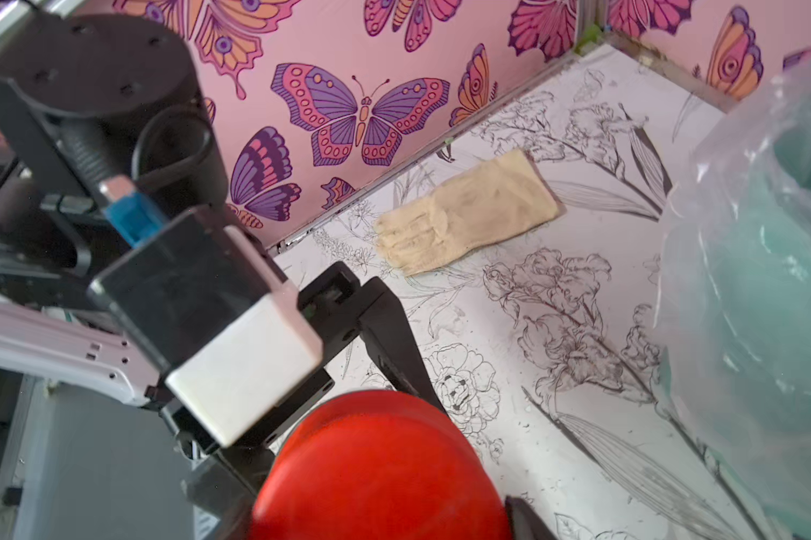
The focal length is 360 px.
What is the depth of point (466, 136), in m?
0.601
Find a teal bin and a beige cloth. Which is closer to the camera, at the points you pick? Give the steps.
Teal bin: at (792, 335), depth ≈ 14.4 cm
Beige cloth: at (467, 212), depth ≈ 52.5 cm
Comparison: 14.4 < 52.5
Closer to the camera: teal bin
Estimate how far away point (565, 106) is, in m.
0.547
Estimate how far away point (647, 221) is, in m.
0.429
